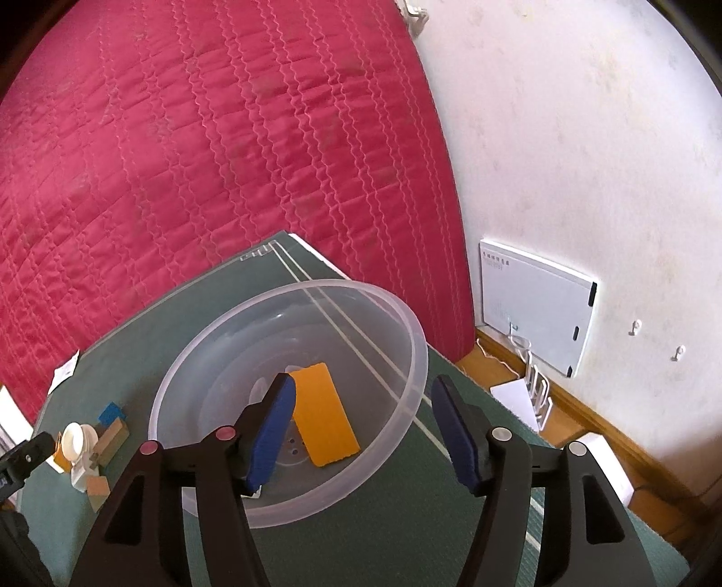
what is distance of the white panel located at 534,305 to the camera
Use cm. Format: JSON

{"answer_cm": 68.3}

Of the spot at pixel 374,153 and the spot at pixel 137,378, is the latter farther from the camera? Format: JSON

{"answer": false}

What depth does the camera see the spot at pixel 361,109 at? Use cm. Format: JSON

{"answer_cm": 54.7}

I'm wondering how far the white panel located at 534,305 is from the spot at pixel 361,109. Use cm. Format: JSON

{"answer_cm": 69.4}

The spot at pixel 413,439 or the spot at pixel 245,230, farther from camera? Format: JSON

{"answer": "spot at pixel 245,230"}

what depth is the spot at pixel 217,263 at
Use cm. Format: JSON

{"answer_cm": 55.8}

